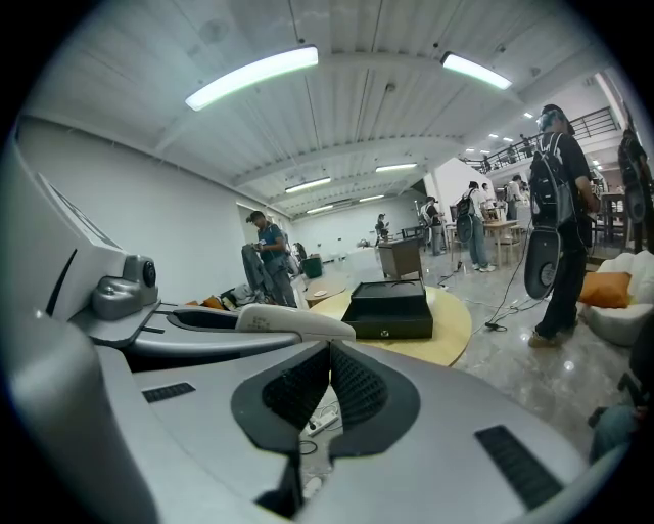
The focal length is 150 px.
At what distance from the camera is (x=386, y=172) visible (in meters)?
4.478

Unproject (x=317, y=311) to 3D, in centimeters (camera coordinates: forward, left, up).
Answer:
(67.1, 5.8, -21.0)

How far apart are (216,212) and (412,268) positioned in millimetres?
3788

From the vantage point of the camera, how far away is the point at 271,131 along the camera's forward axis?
192.7cm

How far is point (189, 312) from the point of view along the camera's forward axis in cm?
9.7

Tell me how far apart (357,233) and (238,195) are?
12.438ft

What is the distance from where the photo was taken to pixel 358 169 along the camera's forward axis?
406.4cm

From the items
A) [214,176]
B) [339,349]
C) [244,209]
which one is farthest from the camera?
[244,209]

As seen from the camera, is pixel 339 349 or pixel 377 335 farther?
pixel 377 335

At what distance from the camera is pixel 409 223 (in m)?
5.078

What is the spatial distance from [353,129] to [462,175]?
4454mm

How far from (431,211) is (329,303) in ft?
14.120

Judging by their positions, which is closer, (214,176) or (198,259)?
(198,259)

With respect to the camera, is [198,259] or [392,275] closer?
[198,259]

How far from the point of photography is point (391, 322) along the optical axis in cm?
36.7

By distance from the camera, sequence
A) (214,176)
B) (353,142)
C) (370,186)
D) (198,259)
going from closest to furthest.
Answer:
1. (198,259)
2. (214,176)
3. (353,142)
4. (370,186)

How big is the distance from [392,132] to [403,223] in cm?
318.7

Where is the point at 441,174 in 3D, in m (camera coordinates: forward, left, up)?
(4.128, -3.776, 3.045)

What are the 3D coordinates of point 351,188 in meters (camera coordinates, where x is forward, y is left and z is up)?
(4.930, -0.707, 2.575)

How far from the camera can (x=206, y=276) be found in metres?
2.076

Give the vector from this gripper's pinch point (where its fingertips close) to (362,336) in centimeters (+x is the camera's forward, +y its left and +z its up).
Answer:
(30.1, -9.7, -14.8)

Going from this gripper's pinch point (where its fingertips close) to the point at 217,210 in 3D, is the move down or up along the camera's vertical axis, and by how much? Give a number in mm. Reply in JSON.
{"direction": "up", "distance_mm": 1117}

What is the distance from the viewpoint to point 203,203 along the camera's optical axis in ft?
7.228

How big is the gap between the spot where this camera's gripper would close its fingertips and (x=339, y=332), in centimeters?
3.8

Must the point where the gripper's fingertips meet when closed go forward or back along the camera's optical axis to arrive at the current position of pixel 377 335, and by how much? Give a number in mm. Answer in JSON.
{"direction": "forward", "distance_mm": 282}

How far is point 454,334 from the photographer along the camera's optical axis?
31.7 cm

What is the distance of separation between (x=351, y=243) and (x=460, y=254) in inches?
130.00
